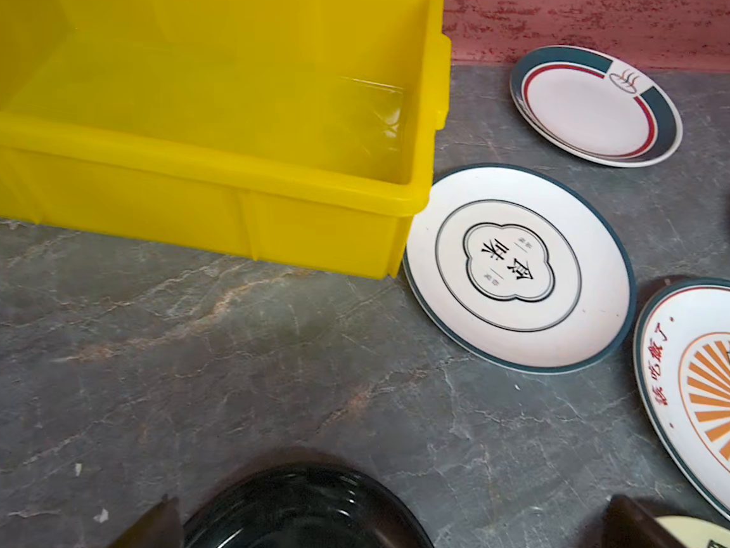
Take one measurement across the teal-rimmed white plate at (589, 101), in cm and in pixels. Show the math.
Actual span ≈ 18.1 cm
Edges: (515, 66), (676, 147)
Apparent span = √((676 - 515)² + (147 - 66)²) = 180 px
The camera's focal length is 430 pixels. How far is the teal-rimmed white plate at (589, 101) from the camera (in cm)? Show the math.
Depth = focal length · actual span / apparent span = 430 · 18.1 / 180 = 43.2 cm
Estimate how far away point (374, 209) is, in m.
0.238
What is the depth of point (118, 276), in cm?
29.5
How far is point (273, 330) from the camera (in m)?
0.289
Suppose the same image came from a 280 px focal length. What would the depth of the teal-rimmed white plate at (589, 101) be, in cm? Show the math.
Depth = focal length · actual span / apparent span = 280 · 18.1 / 180 = 28.2 cm
